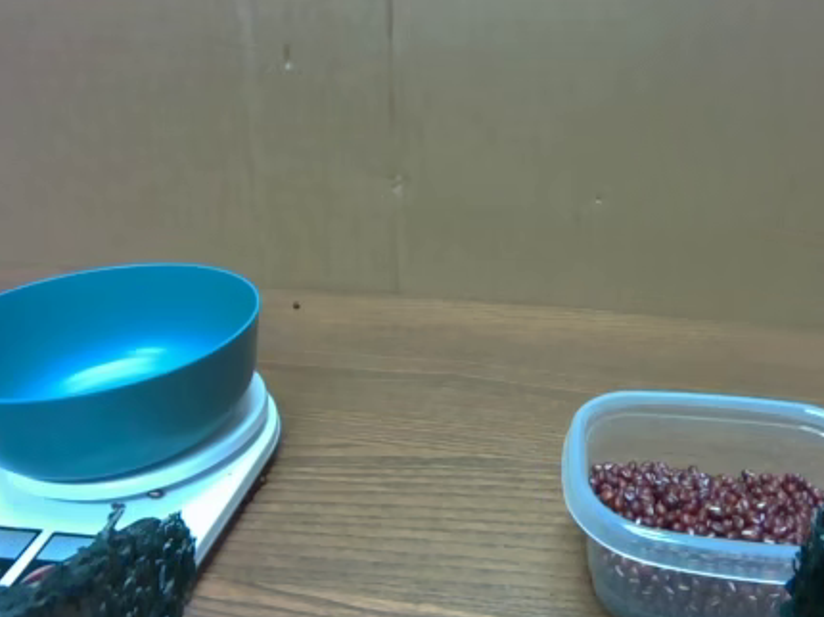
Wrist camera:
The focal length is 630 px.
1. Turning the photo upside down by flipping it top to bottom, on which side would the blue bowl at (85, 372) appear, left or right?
left
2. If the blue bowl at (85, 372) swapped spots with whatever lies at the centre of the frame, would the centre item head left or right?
left
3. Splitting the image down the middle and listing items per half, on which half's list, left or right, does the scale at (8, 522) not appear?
right
